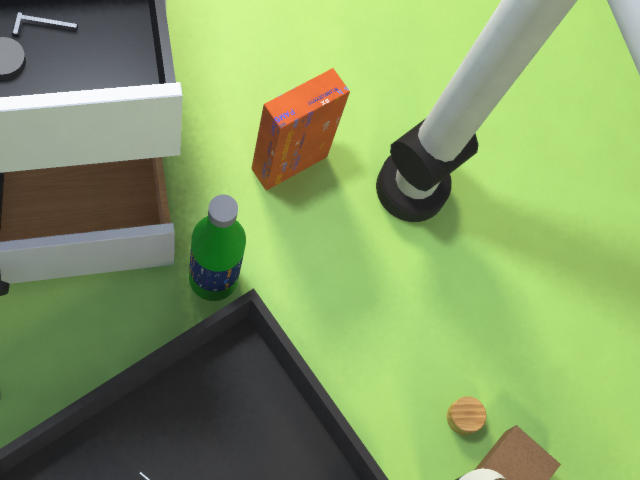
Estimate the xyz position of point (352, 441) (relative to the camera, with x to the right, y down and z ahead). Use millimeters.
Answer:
(36, 223, 1159)

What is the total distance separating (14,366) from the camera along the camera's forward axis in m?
1.209

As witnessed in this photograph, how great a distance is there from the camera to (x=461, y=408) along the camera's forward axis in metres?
1.241

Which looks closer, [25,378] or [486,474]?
[486,474]

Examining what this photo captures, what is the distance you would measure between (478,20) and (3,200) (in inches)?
27.01

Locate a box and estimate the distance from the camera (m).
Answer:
(298,128), 1.194 m

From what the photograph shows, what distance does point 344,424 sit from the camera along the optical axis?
3.818 ft

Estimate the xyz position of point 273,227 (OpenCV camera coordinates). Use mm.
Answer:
(-58, -16, 1313)

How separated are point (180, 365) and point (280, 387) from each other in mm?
121

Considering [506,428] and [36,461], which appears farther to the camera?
[506,428]

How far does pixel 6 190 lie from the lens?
1271 mm

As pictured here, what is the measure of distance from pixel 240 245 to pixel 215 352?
17.1 centimetres

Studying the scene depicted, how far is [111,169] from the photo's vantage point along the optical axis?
1.300 m

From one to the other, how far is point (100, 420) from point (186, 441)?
0.332ft

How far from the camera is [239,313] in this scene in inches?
48.13

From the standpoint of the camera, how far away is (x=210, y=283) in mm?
1204

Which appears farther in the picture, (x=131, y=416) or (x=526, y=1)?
(x=131, y=416)

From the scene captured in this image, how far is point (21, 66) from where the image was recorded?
0.919 m

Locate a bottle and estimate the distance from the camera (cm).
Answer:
(217, 250), 112.2 cm
